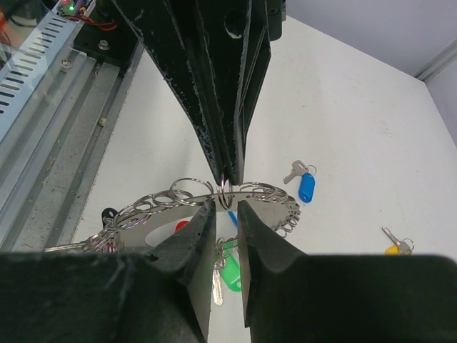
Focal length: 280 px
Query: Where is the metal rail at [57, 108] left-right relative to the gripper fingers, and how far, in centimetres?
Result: 19.1 centimetres to the left
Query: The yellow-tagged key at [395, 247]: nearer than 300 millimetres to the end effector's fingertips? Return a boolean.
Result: false
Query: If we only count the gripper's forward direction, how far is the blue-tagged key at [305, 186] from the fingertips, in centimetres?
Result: about 14.7 centimetres
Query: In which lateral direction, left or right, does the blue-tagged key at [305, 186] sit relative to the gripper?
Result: right
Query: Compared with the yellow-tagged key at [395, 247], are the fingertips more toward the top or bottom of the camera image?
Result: top
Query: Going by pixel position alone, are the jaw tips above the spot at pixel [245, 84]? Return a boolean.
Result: false
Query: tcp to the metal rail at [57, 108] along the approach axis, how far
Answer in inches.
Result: about 6.7 inches
